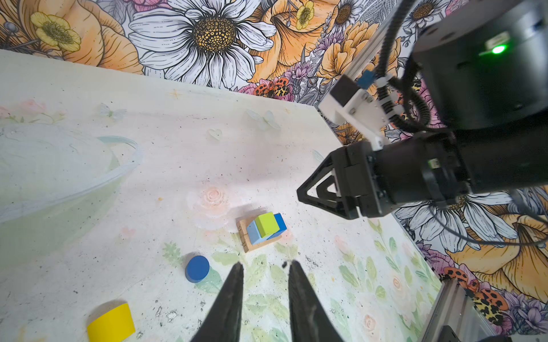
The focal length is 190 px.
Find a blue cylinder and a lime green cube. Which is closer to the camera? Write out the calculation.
Blue cylinder: pixel (197, 268), depth ≈ 26.3 cm
Lime green cube: pixel (267, 224), depth ≈ 30.4 cm
Compare the depths: 26.3 < 30.4
Closer to the camera: blue cylinder
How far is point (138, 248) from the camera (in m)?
0.258
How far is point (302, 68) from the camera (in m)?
0.673
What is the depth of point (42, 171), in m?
0.255
